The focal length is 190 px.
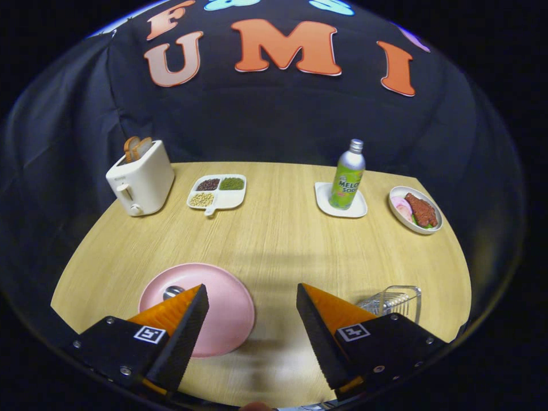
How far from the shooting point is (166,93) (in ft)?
1.85

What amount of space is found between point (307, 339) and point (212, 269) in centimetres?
22.7

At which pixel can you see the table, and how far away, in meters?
[282, 239], 0.408 meters

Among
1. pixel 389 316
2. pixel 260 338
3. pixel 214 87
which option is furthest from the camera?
pixel 214 87

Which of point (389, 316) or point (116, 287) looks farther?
point (116, 287)

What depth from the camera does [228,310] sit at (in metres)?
0.26

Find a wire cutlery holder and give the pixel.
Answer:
(397,299)

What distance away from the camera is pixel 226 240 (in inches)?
15.96

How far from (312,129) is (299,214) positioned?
40.8 cm

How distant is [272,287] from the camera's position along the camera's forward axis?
31.4 cm

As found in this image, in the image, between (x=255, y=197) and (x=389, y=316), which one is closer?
(x=389, y=316)

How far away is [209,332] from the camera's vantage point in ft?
0.74

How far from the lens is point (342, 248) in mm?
382

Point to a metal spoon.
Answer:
(172, 292)

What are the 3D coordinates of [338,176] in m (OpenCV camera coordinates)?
(0.154, -0.081, 0.424)

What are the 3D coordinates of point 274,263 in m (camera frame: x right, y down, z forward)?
(0.002, 0.132, 0.357)

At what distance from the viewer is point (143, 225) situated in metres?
0.43

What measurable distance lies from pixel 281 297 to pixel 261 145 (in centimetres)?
65.0

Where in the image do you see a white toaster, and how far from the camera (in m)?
(141, 181), 0.380 m

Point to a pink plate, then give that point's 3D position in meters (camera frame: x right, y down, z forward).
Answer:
(219, 302), at (-0.090, 0.193, 0.273)

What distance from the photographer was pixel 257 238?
0.41 metres

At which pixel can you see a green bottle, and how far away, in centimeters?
(347, 176), 40.1 centimeters

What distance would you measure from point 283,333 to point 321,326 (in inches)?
9.14
